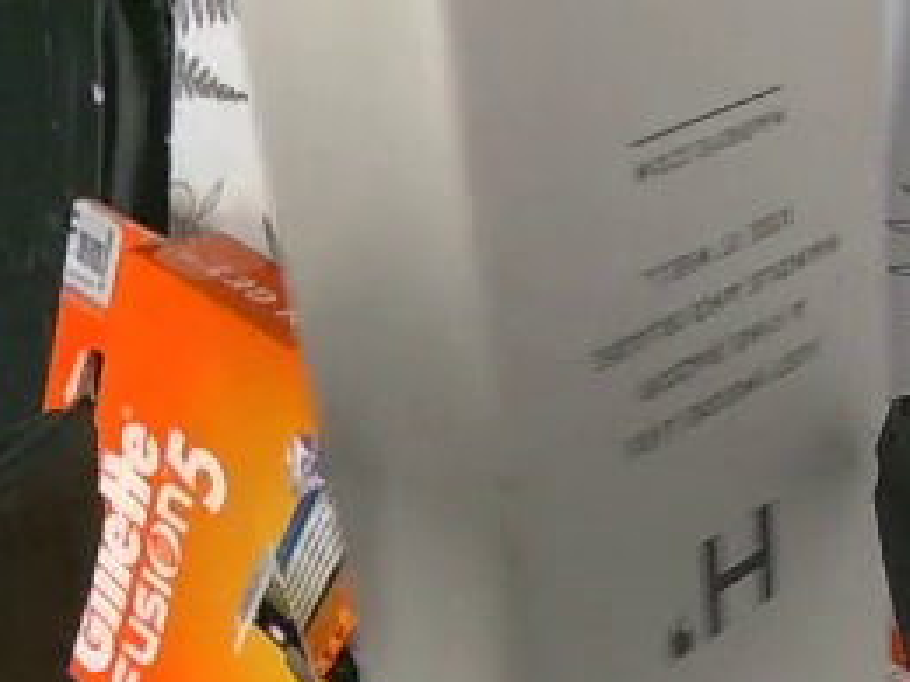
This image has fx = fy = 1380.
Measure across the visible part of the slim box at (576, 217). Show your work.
Real size: about 6.1 cm
Edges: (280, 241), (883, 193)
Size in pixels = sqrt((883 - 280)^2 + (241 - 193)^2) = 605 px
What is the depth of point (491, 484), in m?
0.122
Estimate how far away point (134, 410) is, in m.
0.274
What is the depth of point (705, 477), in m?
0.135
